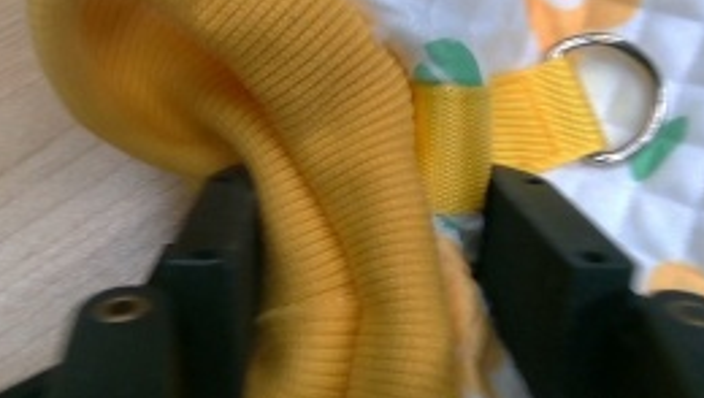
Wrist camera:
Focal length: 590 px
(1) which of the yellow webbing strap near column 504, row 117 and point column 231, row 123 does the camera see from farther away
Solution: the yellow webbing strap near column 504, row 117
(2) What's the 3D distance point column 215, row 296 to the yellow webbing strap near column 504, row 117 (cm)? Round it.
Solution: approximately 6 centimeters
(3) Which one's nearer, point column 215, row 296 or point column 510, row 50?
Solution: point column 215, row 296
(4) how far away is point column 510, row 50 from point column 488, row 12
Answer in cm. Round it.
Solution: approximately 2 centimeters
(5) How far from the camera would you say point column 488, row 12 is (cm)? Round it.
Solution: approximately 9 centimeters
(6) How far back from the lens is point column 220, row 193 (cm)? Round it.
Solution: approximately 8 centimeters
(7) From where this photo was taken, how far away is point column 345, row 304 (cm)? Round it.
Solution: approximately 8 centimeters
